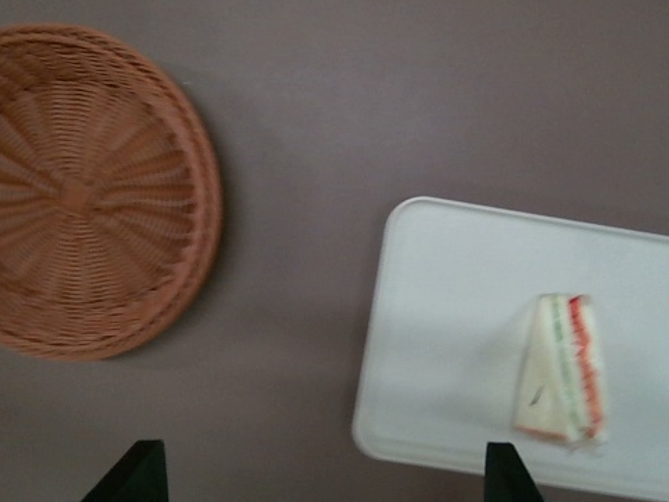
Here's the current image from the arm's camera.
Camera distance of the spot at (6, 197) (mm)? That's 539mm.
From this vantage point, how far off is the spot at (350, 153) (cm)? 52.0cm.
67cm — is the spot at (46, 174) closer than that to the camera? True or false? true
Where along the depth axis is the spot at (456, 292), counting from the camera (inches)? The depth is 20.6in.
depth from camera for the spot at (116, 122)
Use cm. The spot at (116, 122) sits about 52.1cm away.
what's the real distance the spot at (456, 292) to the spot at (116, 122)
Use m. It's about 0.358m.
